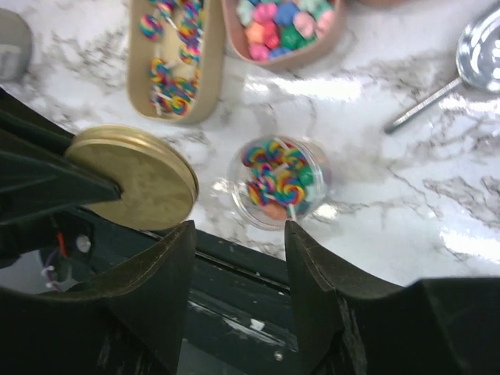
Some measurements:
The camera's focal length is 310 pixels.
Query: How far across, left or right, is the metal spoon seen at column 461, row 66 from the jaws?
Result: right 15.8 cm
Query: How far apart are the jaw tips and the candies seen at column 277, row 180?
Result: about 13.1 cm
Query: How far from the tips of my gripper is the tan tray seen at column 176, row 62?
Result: about 27.2 cm
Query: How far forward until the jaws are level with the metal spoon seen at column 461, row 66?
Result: about 12.7 cm
